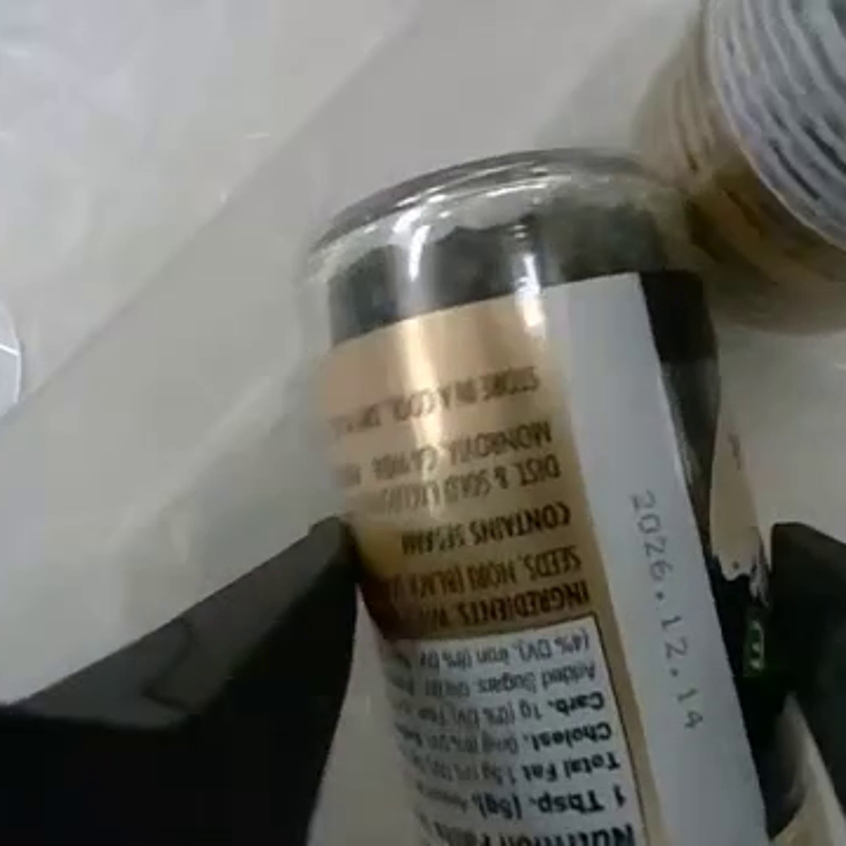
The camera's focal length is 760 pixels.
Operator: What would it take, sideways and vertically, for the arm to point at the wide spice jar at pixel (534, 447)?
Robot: 0.6 cm left, then 2.3 cm up
